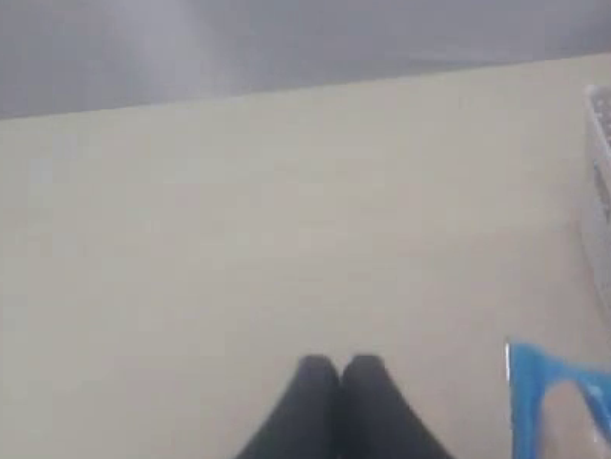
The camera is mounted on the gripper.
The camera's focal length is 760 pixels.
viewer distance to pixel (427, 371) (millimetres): 377
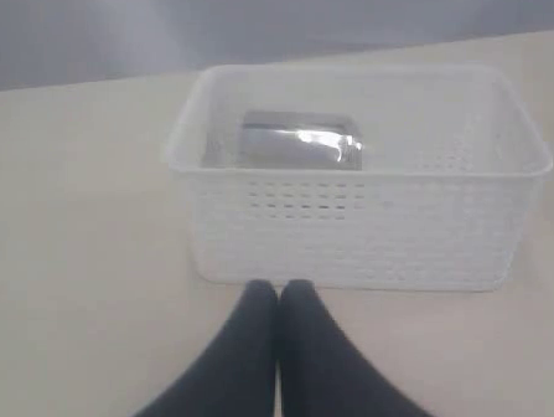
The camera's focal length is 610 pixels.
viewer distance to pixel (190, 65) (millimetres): 712
